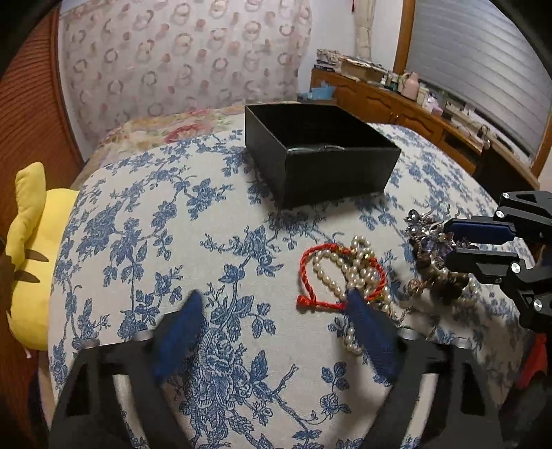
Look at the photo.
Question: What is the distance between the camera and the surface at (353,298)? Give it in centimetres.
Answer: About 10.6 cm from the camera.

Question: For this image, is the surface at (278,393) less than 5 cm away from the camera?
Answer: No

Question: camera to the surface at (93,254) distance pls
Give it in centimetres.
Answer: Depth: 13.9 cm.

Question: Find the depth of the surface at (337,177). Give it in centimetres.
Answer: Maybe 17.4 cm.

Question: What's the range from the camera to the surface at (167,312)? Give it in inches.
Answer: The depth is 4.7 in.

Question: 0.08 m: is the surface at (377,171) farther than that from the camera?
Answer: Yes

